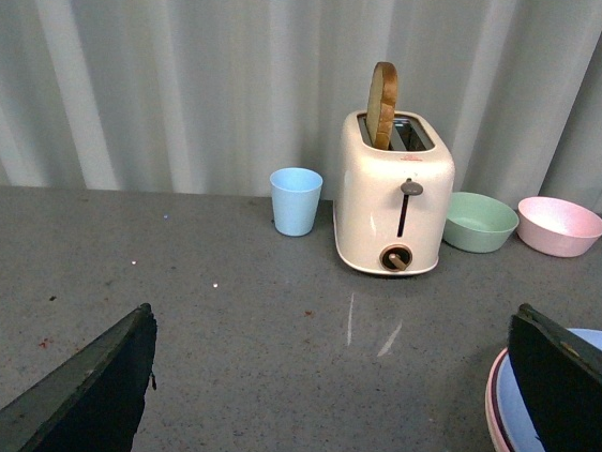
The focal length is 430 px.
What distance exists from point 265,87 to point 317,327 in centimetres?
37.3

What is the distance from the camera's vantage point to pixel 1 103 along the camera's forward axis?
66.3 centimetres

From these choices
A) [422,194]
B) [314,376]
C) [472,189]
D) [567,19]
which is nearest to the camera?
[314,376]

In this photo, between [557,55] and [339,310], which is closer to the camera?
[339,310]

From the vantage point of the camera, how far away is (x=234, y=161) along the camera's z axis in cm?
73.9

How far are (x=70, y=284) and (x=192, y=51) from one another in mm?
372

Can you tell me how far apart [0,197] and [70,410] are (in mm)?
813

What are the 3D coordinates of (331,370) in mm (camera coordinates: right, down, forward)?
(31, 144, 427)

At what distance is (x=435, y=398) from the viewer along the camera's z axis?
40.3cm

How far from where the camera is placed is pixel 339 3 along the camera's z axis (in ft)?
1.995

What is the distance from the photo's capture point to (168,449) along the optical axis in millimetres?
350

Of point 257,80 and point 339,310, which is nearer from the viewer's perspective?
point 339,310

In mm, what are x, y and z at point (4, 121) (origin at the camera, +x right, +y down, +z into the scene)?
(-480, -169, 678)

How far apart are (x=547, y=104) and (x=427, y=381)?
45.9 centimetres

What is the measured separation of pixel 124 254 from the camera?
58.6 centimetres

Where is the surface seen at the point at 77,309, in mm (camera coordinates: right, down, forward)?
(-260, 97, 488)

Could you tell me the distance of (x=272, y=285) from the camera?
54.0 cm

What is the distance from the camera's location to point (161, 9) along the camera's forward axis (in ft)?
1.914

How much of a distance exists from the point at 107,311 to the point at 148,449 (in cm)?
19.1

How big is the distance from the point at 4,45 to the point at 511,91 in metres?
0.779

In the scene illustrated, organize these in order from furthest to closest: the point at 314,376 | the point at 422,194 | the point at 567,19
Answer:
the point at 567,19 > the point at 422,194 > the point at 314,376

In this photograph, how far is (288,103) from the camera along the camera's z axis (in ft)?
2.177

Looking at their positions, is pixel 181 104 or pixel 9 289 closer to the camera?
pixel 9 289
